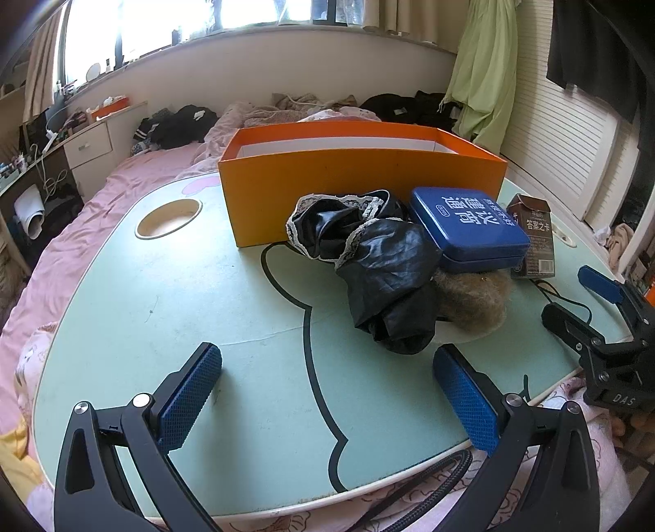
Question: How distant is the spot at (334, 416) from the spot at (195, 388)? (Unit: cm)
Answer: 6.1 cm

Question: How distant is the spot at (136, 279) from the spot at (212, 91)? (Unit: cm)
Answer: 131.6 cm

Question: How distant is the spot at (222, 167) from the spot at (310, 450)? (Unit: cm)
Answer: 15.3 cm

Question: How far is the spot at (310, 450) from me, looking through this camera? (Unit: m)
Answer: 0.088 m

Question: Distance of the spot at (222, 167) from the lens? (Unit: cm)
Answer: 12.9 cm

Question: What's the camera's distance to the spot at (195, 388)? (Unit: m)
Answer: 0.083 m

